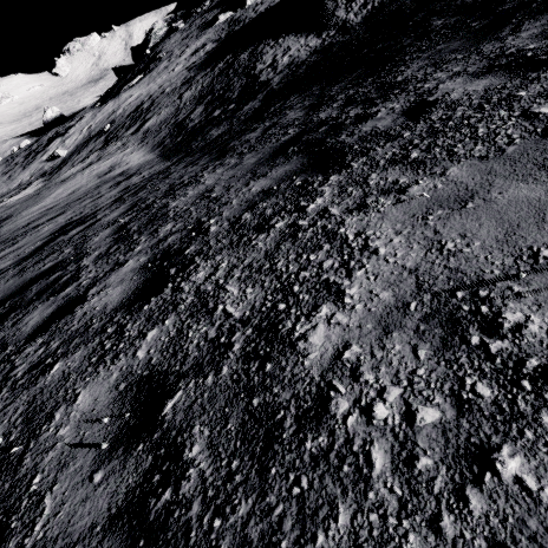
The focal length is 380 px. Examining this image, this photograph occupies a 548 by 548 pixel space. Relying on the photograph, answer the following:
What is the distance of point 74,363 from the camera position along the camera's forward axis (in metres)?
2.35

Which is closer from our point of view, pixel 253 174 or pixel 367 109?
pixel 253 174

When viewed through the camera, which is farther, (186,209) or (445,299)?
(186,209)

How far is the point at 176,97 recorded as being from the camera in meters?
22.3

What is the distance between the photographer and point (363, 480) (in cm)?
114

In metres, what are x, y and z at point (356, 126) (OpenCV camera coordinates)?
(0.99, -1.80, 4.60)

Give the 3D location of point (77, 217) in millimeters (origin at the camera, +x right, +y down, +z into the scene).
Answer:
(-4827, -1385, 8827)

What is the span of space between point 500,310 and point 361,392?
0.60m

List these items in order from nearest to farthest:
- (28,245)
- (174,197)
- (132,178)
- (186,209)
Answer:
1. (186,209)
2. (174,197)
3. (28,245)
4. (132,178)

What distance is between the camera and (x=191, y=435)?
1.51 m

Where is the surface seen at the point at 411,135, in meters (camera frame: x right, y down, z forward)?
(1.23, -1.26, 3.46)

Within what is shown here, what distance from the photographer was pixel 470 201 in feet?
7.08

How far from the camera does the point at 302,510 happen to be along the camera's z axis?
1131 mm

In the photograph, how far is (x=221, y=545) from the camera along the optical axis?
113 centimetres

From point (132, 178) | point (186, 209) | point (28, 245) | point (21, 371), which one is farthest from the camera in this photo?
point (132, 178)

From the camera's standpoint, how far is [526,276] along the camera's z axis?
1.56 meters

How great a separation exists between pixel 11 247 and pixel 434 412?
32.9ft

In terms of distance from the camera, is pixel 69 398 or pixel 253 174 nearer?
pixel 69 398

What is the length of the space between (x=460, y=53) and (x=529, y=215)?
5.15m

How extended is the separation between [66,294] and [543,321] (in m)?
3.80

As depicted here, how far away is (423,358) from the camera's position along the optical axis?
55.7 inches

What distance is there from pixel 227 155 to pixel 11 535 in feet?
21.7

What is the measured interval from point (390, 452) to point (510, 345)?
549mm
